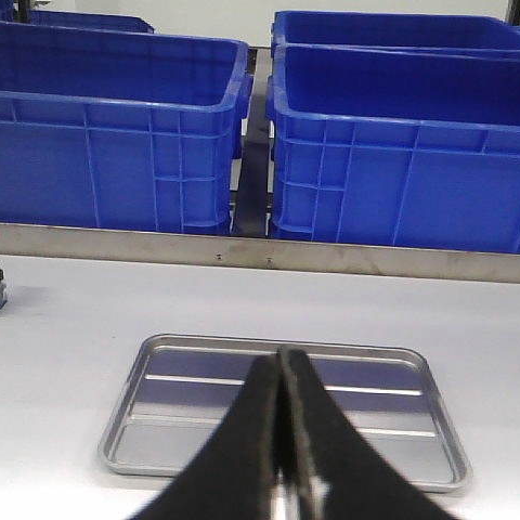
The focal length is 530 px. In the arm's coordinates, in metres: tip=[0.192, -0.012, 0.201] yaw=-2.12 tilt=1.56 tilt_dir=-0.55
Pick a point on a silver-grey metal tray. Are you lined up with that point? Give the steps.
Silver-grey metal tray: at (382, 410)
Spot straight below the gripper: below the image
Error right in the image ≈ 0.091 m
Error up in the image ≈ 0.231 m
Image right, in the arm's axes = (cos(yaw), sin(yaw)) = (cos(-2.12), sin(-2.12)) = (-0.522, -0.853)
Image up, in the arm's axes = (-sin(yaw), cos(yaw)) = (0.853, -0.522)
Move = error right × image right + error up × image up = 0.091 × (-0.522, -0.853) + 0.231 × (0.853, -0.522) = (0.150, -0.198) m
Target = tip + move = (0.192, -0.012) + (0.150, -0.198) = (0.342, -0.210) m
Length of the move = √(0.150² + (-0.198)²) = 0.248 m
Lined up (within 0.02 m)? 0.248 ≥ 0.02, so no
